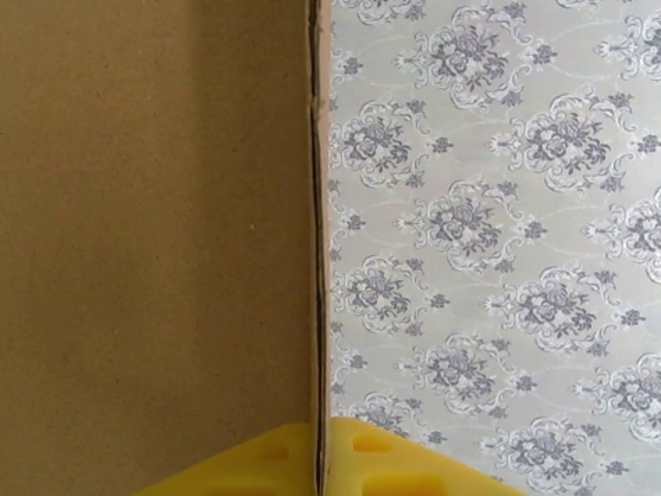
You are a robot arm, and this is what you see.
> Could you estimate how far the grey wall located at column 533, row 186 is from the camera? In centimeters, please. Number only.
37.5
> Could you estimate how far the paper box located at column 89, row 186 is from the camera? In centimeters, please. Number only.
11.8
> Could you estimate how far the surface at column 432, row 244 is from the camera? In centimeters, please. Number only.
40.7
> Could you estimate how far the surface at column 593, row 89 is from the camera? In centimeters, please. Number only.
35.0
